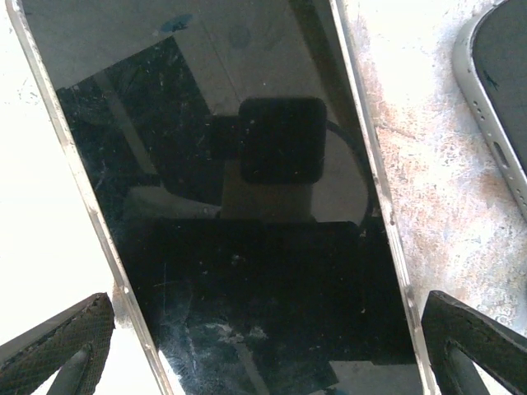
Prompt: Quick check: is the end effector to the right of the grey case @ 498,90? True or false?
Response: false

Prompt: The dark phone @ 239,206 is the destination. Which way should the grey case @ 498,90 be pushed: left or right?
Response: left

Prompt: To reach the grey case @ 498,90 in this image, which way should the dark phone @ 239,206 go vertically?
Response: up

